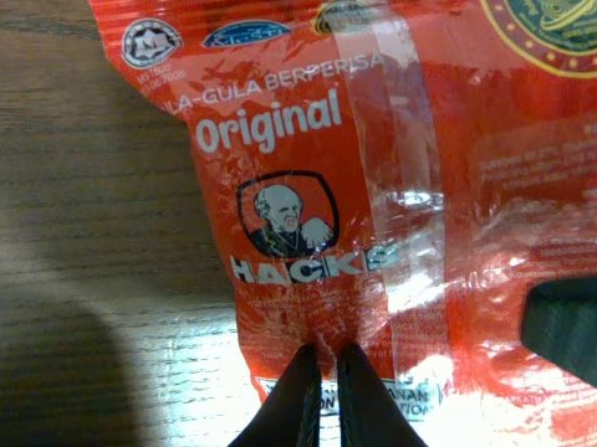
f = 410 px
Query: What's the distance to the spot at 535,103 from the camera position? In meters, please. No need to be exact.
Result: 0.06 m
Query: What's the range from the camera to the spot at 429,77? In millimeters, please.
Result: 63 mm
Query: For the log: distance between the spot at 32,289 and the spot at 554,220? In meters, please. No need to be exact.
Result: 0.11 m
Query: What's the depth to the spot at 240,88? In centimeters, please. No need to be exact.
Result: 7 cm
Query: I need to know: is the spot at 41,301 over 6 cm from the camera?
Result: yes
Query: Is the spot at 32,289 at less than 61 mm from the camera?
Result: no
